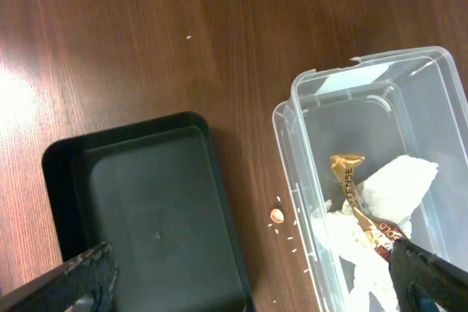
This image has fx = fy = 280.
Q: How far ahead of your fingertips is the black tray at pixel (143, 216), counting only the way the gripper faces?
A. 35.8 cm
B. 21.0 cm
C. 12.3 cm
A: B.
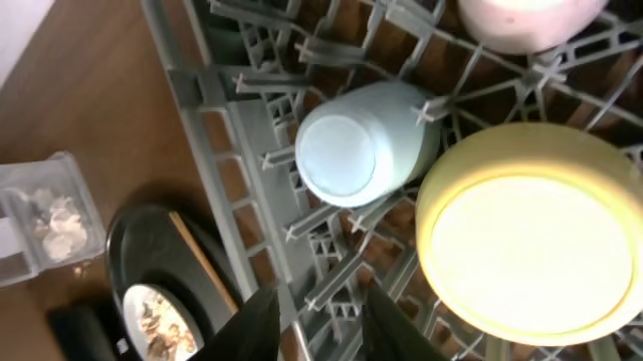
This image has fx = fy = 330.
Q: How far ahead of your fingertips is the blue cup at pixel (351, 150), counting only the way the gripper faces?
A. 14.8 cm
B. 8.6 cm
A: B.
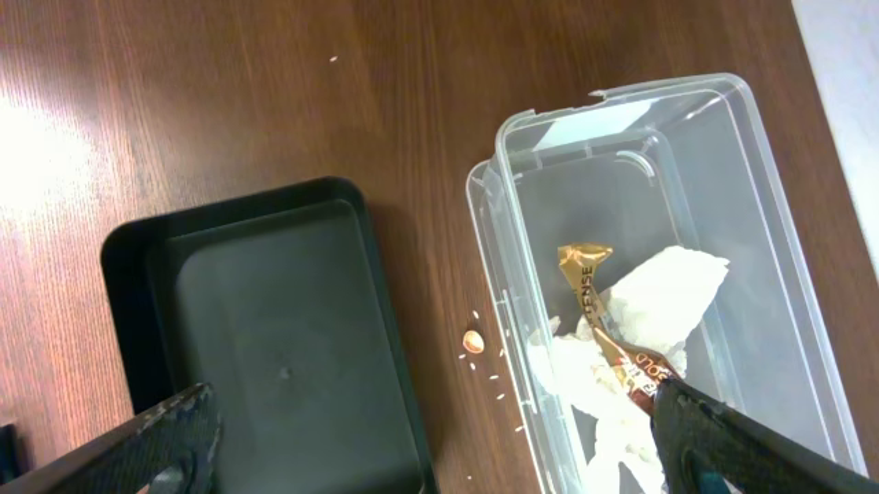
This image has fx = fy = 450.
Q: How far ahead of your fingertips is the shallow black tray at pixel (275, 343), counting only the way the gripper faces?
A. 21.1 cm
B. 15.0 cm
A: A.
